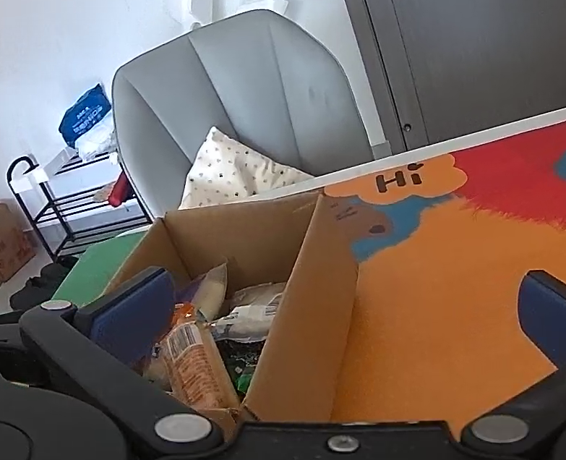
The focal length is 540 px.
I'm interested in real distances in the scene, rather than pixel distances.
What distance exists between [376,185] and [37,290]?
192.5cm

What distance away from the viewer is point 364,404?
0.35 metres

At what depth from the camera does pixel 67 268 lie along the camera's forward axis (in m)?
2.20

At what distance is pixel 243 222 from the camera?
1.418 feet

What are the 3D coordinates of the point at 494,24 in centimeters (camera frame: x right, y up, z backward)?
(76.5, 73.7, -175.6)

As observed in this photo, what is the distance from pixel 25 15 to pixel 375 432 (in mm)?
2349

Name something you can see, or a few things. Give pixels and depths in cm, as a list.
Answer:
- box [319, 303]: 34.7 cm
- orange packet [198, 360]: 33.0 cm

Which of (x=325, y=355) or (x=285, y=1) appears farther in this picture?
(x=285, y=1)

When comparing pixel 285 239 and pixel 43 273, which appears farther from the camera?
pixel 43 273

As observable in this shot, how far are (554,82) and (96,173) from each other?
1929mm

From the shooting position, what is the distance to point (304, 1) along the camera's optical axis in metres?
1.80

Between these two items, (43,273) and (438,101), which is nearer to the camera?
(438,101)

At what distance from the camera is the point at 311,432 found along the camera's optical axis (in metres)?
0.06

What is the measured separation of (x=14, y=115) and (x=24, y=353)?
248.8 centimetres

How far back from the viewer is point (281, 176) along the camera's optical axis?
40.29 inches

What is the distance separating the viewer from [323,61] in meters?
0.98

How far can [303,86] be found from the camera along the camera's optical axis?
1013 millimetres

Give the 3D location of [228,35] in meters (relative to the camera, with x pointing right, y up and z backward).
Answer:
(-0.113, 0.379, -1.017)
